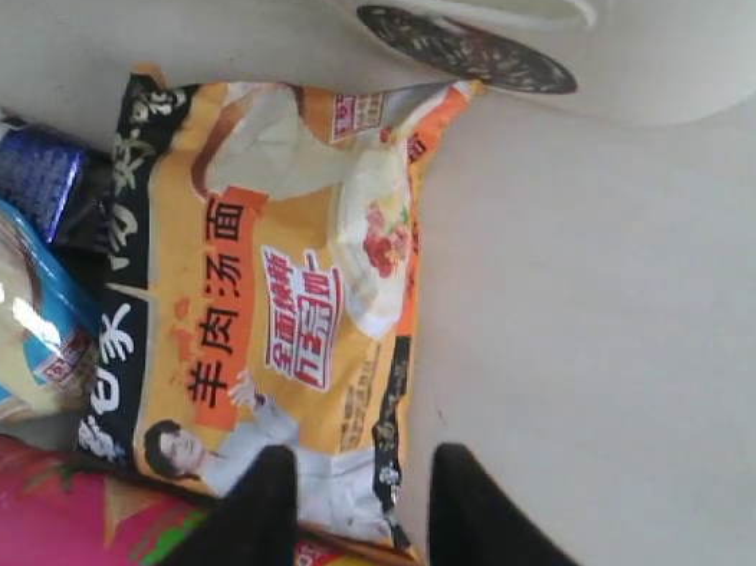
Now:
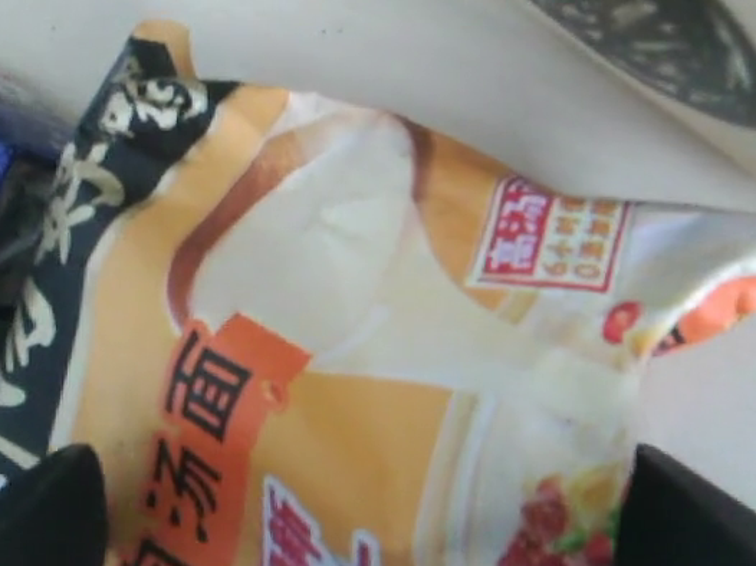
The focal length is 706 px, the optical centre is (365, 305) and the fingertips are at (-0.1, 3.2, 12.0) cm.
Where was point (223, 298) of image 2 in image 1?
[221, 182]
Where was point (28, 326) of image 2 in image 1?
[122, 226]
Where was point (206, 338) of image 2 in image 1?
[218, 199]
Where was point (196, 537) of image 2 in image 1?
[234, 296]
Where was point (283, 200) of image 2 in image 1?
[237, 135]
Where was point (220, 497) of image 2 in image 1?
[242, 269]
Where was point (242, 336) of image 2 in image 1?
[235, 194]
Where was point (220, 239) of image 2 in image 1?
[214, 155]
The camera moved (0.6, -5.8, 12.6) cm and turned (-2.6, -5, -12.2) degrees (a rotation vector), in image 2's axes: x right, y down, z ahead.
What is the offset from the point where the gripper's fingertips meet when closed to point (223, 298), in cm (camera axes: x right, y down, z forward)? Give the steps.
In image 1: (221, 182)
Lens distortion: small
Corrected for the turn = (221, 182) rotated by (2.6, 5, 12.2) degrees = (315, 129)
Parallax in y = 129 − 298 = -169 px
Pixels from centre = 129 − 305 = -176 px
Depth = (focal length × move down − pixels from centre × move ahead) / parallax = (706 × (-5.8) − (-176) × 12.6) / (-169) = (-4094.8 − (-2217.6)) / (-169) = -1877.2 / (-169) = 11.1 cm
Right of the camera = (x − centre x) × depth / focal length = (223 − 365) × 11.1 / 706 = -2.2 cm
Down from the camera = (y − centre y) × depth / focal length = (298 − 305) × 11.1 / 706 = -0.1 cm
From the fingertips = (right, down, depth) − fingertips = (-2.2, -0.1, 11.1) − (-0.1, 3.2, 12.0) = (-2.1, -3.3, -0.9) cm
Is that point where the fingertips would close? no
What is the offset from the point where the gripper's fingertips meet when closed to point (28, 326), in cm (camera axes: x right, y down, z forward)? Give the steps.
In image 1: (122, 226)
Lens distortion: small
Corrected for the turn = (122, 226) rotated by (2.6, 5, 12.2) degrees = (212, 154)
Parallax in x = 212 − 28 = 184 px
Pixels from centre = 212 − 365 = -153 px
Depth = (focal length × move right − pixels from centre × move ahead) / parallax = (706 × 0.6 − (-153) × 12.6) / 184 = (423.6 − (-1927.8)) / 184 = 2351.4 / 184 = 12.8 cm
Right of the camera = (x − centre x) × depth / focal length = (28 − 365) × 12.8 / 706 = -6.1 cm
Down from the camera = (y − centre y) × depth / focal length = (326 − 305) × 12.8 / 706 = 0.4 cm
From the fingertips = (right, down, depth) − fingertips = (-6.1, 0.4, 12.8) − (-0.1, 3.2, 12.0) = (-6.0, -2.8, 0.8) cm
Is that point where the fingertips would close? no
